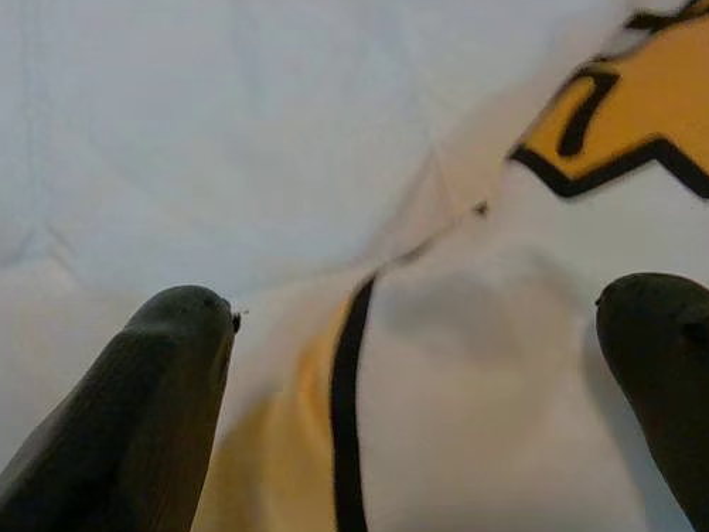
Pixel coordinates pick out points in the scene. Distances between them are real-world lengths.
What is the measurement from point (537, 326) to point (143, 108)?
0.442 feet

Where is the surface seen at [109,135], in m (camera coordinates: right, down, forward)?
(-0.073, -0.039, 0.174)

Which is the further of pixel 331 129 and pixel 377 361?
pixel 331 129

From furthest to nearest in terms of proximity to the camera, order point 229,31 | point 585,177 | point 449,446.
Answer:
point 229,31 > point 585,177 > point 449,446

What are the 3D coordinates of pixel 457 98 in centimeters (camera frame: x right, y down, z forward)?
(3.5, -5.7, 19.4)

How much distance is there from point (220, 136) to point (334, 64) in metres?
0.05

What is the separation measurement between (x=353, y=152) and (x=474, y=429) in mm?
101

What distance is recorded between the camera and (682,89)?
0.13m

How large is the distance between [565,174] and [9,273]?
5.82 inches

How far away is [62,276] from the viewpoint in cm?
16.0

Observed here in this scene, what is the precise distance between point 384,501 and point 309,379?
0.098 feet

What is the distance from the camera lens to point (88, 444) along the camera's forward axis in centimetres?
6.1

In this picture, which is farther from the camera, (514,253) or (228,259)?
(228,259)

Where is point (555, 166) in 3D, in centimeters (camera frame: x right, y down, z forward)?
(4.7, -2.3, 13.2)

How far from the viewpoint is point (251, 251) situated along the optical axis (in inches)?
6.50

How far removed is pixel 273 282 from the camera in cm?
16.2

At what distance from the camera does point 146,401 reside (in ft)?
0.22

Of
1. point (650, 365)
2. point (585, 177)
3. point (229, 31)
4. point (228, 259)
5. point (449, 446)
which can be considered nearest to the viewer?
point (650, 365)

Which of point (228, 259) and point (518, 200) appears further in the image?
point (228, 259)

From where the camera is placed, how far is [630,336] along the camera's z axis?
92 millimetres

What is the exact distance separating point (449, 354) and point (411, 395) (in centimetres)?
1.1

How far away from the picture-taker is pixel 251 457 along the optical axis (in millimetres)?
127

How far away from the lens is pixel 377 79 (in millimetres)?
193
